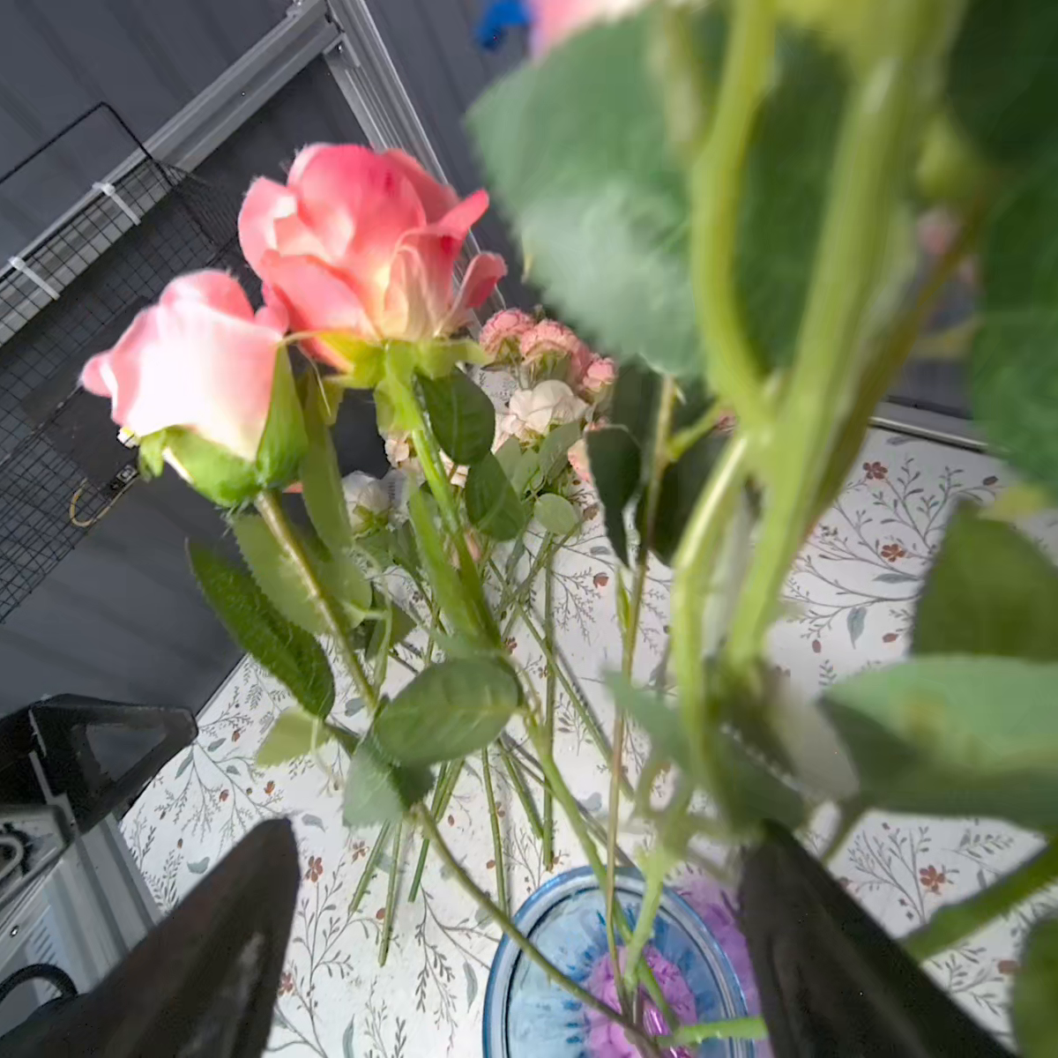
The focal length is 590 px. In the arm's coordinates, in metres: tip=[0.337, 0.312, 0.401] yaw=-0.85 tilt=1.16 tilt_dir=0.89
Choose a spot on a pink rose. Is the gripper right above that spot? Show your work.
Pink rose: pixel (353, 236)
Where the gripper would land: (686, 943)
Gap right in the image ≈ -0.027 m
Gap up in the image ≈ 0.126 m
Image right, in the arm's axes = (cos(yaw), sin(yaw)) = (cos(-0.85), sin(-0.85)) = (0.660, -0.751)
Image up, in the arm's axes = (-sin(yaw), cos(yaw)) = (0.751, 0.660)
Move = gap right * image right + gap up * image up = -0.027 * (0.660, -0.751) + 0.126 * (0.751, 0.660) = (0.077, 0.103) m
Target = tip + move = (0.337, 0.312) + (0.077, 0.103) = (0.414, 0.415) m
Distance to move = sqrt(0.077^2 + 0.103^2) = 0.129 m
Lined up (within 0.02 m)? 0.129 >= 0.02, so no
